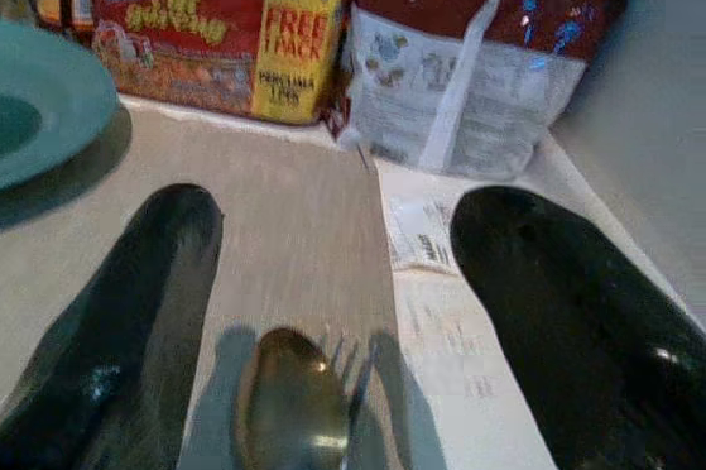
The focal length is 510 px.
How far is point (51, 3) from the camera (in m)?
0.396
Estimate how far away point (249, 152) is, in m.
0.332
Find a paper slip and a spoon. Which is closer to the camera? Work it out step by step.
Paper slip: at (441, 287), depth ≈ 25.4 cm
Spoon: at (288, 416), depth ≈ 17.0 cm
Comparison: 17.0 < 25.4
Closer: spoon
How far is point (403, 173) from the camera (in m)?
0.343
